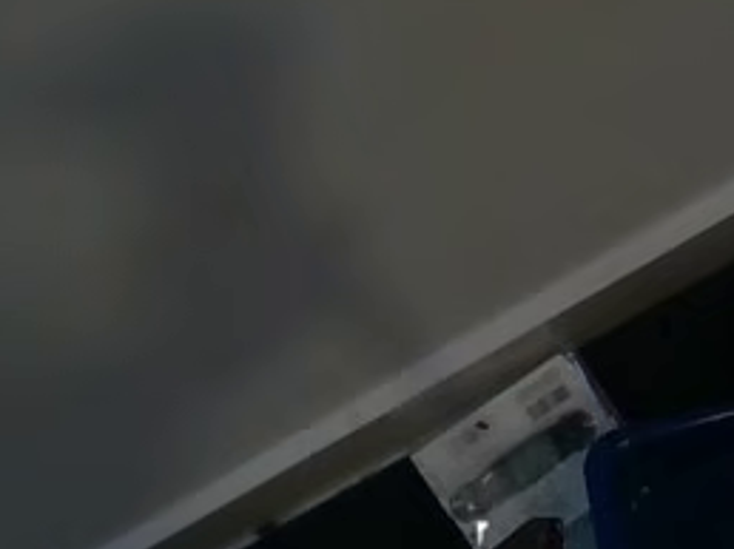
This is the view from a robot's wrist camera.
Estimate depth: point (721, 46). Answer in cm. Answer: 47.1 centimetres
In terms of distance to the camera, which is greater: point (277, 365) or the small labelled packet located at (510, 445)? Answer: the small labelled packet located at (510, 445)
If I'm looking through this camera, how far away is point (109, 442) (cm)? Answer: 55.4 centimetres
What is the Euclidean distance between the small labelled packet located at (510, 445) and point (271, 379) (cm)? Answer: 17.3 centimetres
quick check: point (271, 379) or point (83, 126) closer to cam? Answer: point (83, 126)
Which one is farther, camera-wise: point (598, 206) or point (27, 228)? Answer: point (598, 206)
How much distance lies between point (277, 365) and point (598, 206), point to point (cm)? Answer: 17.0 centimetres
